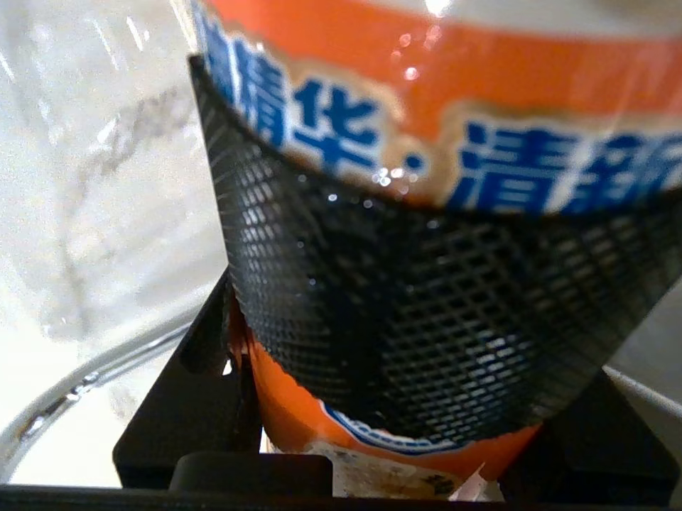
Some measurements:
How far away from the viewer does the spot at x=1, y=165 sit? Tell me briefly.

Looks like 37.1 centimeters.

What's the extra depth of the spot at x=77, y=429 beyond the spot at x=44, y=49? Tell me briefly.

About 11.0 centimeters further away.

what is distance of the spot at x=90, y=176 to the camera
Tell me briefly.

Estimated at 39.8 centimeters.

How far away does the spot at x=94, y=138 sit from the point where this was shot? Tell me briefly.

Estimated at 39.2 centimeters.

